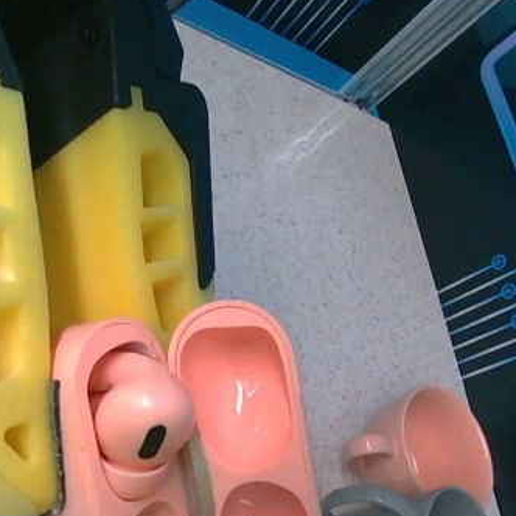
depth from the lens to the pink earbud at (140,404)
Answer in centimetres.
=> 8.9 cm.
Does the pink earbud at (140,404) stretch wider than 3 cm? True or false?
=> false
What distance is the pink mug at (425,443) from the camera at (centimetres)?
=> It's 55.8 cm away.
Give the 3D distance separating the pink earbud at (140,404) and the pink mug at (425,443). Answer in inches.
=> That's roughly 19.8 in.
